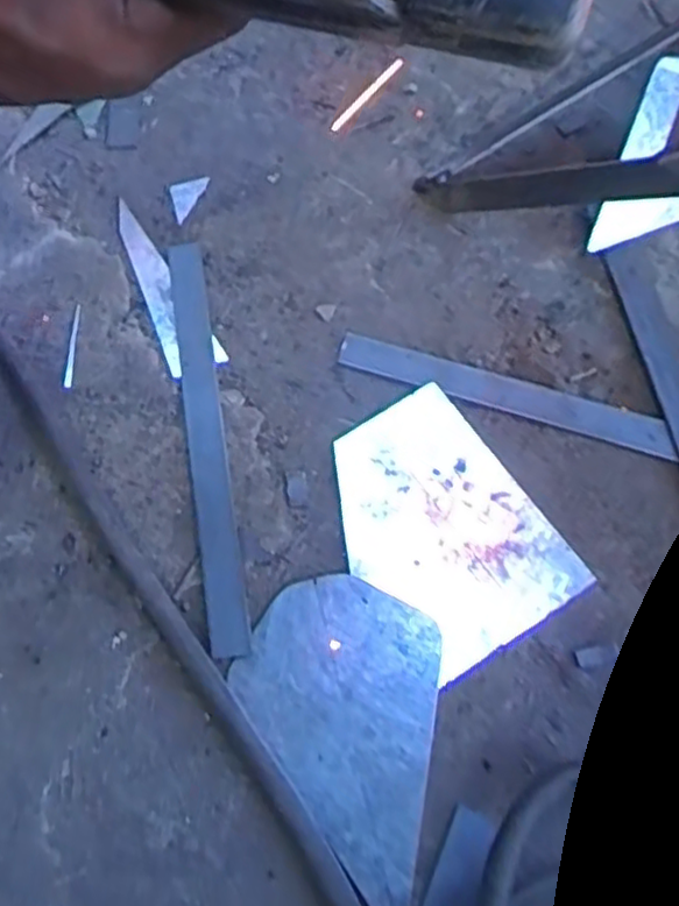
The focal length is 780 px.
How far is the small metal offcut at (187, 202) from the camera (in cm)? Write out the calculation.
Edges: (168, 192), (210, 181)
True size ≈ 3.2 cm
Size in the image = √((210 − 168)² + (192 − 181)²) = 43 px
Depth = focal length × true size ÷ size in the image = 780 × 3.2 ÷ 43 = 58.0 cm
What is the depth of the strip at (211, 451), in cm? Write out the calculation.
Edges: (181, 245), (232, 659)
True size ≈ 26.9 cm
Size in the image = √((232 − 181)² + (659 − 245)²) = 417 px
Depth = focal length × true size ÷ size in the image = 780 × 26.9 ÷ 417 = 50.3 cm
